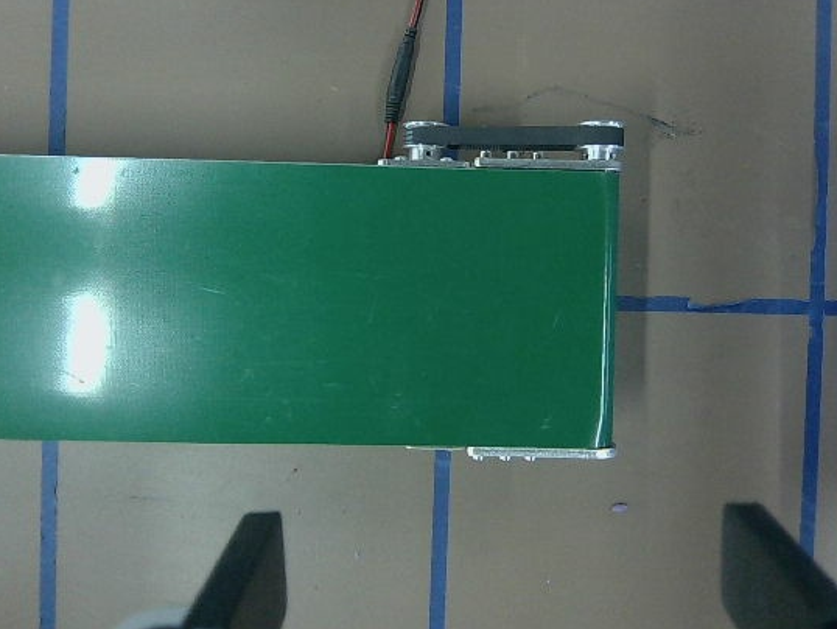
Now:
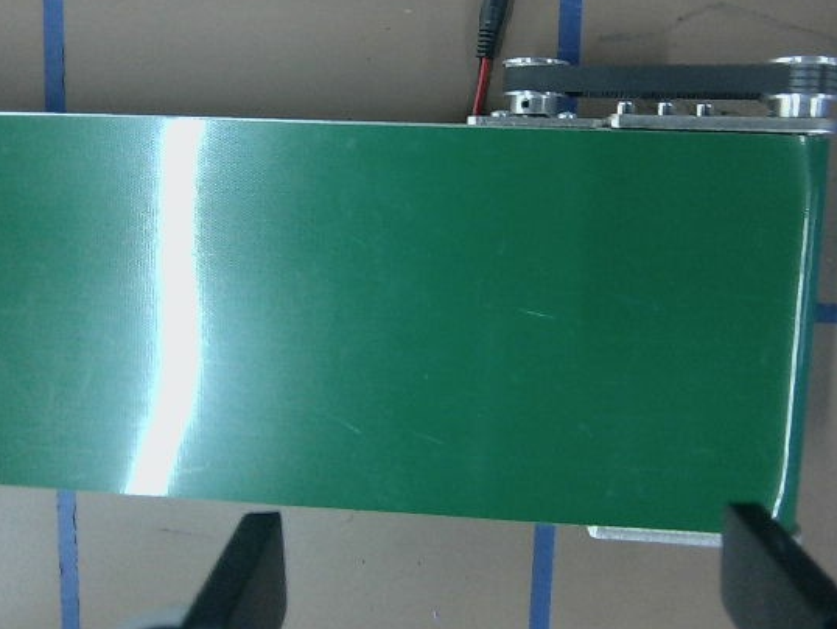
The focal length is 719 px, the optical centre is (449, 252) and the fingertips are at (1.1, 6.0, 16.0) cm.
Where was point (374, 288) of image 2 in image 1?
[301, 281]
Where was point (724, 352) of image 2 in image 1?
[557, 324]
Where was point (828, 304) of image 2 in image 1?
[640, 297]
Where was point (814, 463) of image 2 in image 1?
[637, 412]
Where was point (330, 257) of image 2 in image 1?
[267, 259]
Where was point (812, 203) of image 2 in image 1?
[610, 218]
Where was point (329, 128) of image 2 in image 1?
[270, 167]
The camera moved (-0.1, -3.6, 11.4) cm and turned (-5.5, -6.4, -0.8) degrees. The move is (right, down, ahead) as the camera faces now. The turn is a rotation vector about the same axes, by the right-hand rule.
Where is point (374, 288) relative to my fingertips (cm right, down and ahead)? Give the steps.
Same point in image 1: (301, 281)
Lens distortion: small
Without the rotation = (301, 281) rotated by (5.5, 6.4, 0.8) degrees = (383, 210)
Parallax in y = 210 − 288 = -78 px
Pixels from centre = 210 − 252 = -42 px
Depth = (focal length × move down − pixels from centre × move ahead) / parallax = (719 × (-3.6) − (-42) × 11.4) / (-78) = (-2588.4 − (-478.8)) / (-78) = -2109.6 / (-78) = 27.0 cm
Right of the camera = (x − centre x) × depth / focal length = (374 − 449) × 27.0 / 719 = -2.8 cm
Down from the camera = (y − centre y) × depth / focal length = (288 − 252) × 27.0 / 719 = 1.4 cm
Offset = (right, down, depth) − fingertips = (-2.8, 1.4, 27.0) − (1.1, 6.0, 16.0) = (-3.9, -4.6, 11.0) cm
Between the fingers? no
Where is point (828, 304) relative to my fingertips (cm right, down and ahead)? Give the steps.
Same point in image 1: (640, 297)
Lens distortion: small
Without the rotation = (640, 297) rotated by (5.5, 6.4, 0.8) degrees = (728, 232)
Parallax in x = 728 − 828 = -100 px
Pixels from centre = 728 − 449 = 279 px
Depth = (focal length × move right − pixels from centre × move ahead) / parallax = (719 × (-0.1) − 279 × 11.4) / (-100) = (-71.9 − 3180.6) / (-100) = -3252.5 / (-100) = 32.5 cm
Right of the camera = (x − centre x) × depth / focal length = (828 − 449) × 32.5 / 719 = 17.1 cm
Down from the camera = (y − centre y) × depth / focal length = (304 − 252) × 32.5 / 719 = 2.4 cm
Offset = (right, down, depth) − fingertips = (17.1, 2.4, 32.5) − (1.1, 6.0, 16.0) = (16.0, -3.6, 16.5) cm
Between the fingers? no
